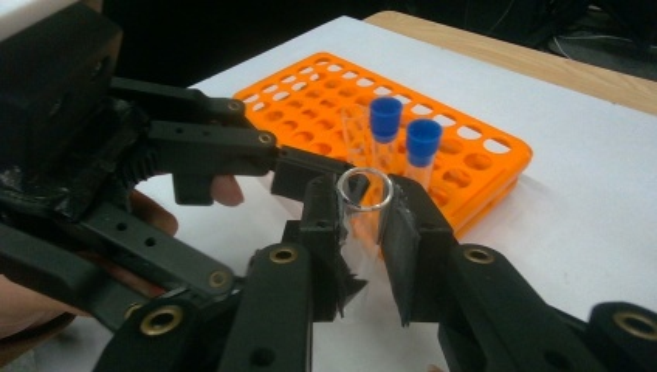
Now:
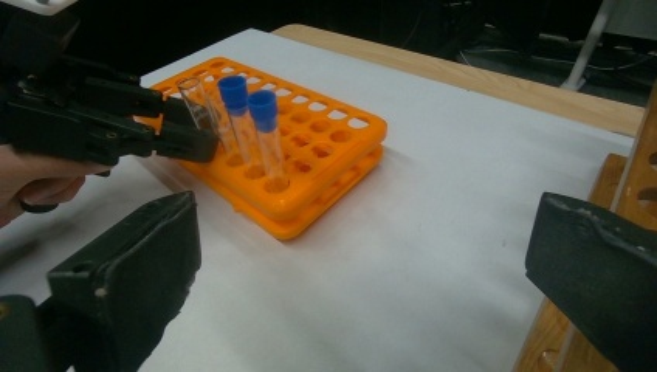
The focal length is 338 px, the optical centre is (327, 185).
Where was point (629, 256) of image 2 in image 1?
on the gripper
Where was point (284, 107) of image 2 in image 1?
[404, 118]
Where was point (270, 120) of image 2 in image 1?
[429, 156]
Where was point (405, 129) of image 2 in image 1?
[535, 148]
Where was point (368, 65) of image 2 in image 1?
[482, 65]
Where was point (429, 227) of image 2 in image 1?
[579, 279]
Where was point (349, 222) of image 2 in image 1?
hidden
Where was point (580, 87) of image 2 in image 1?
out of view
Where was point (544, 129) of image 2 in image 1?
out of view
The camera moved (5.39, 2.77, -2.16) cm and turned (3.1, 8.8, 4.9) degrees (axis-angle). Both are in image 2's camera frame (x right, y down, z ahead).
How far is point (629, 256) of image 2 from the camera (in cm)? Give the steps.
Same point in image 1: it moves with the camera, so can't triangulate
Depth: about 6.1 cm
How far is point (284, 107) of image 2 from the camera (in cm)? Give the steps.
Same point in image 1: (404, 118)
Lens distortion: small
With the camera's turn undone = (404, 118) rotated by (-3.1, -8.8, -4.9) degrees = (345, 134)
Disparity in x = 345 - 284 = 61 px
Pixels from centre = 345 - 327 = 18 px
Depth = (focal length * move right - pixels from centre * move ahead) / disparity = (338 * 5.39 - 18 * (-2.16)) / 61 = (1821.82 - (-38.88)) / 61 = 1860.7 / 61 = 30.5 cm
